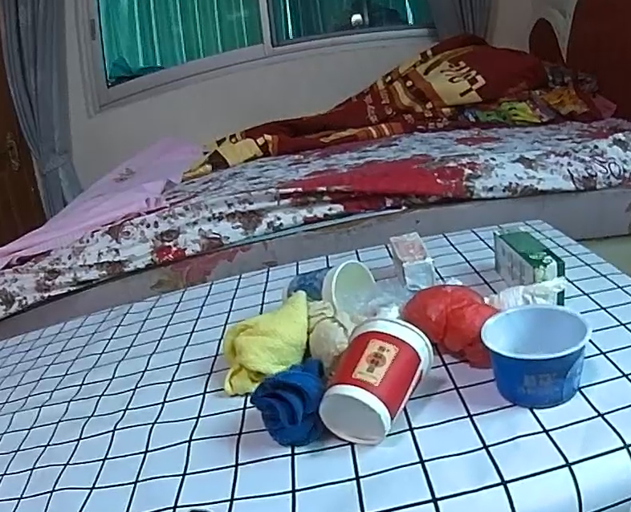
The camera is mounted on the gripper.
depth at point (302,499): 29.2 cm
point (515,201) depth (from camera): 79.3 cm
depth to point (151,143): 216.6 cm
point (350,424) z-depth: 32.5 cm
